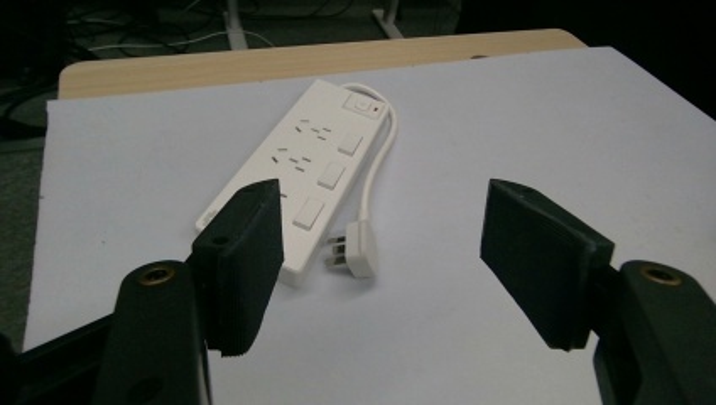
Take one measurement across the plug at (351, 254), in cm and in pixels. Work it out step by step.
Physical span ≈ 3.6 cm
Edges: (351, 223), (351, 272)
Span in pixels = 272 - 223 = 49 px
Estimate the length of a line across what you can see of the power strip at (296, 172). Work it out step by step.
Physical span ≈ 8.7 cm
Edges: (255, 150), (343, 198)
Span in pixels = √((343 - 255)² + (198 - 150)²) = 100 px
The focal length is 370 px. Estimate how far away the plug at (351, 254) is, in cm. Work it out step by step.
Distance from the camera = focal length × physical span / span in pixels = 370 × 3.6 / 49 = 27.2 cm
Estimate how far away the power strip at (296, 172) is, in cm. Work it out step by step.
Distance from the camera = focal length × physical span / span in pixels = 370 × 8.7 / 100 = 32.2 cm
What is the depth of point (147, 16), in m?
1.641
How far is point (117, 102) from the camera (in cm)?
35.8
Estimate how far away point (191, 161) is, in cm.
32.6
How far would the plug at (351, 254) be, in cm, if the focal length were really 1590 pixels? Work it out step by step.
Distance from the camera = focal length × physical span / span in pixels = 1590 × 3.6 / 49 = 116.8 cm
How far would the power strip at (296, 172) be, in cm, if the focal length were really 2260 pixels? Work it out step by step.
Distance from the camera = focal length × physical span / span in pixels = 2260 × 8.7 / 100 = 196.6 cm
